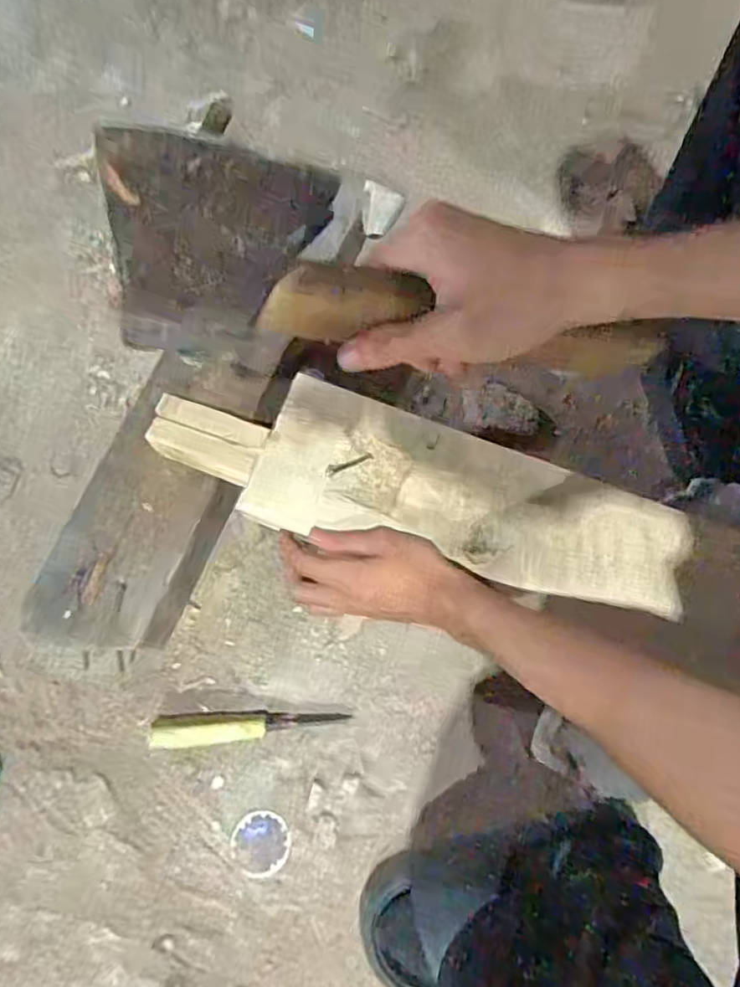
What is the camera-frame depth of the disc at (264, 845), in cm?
58.4
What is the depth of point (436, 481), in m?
0.540
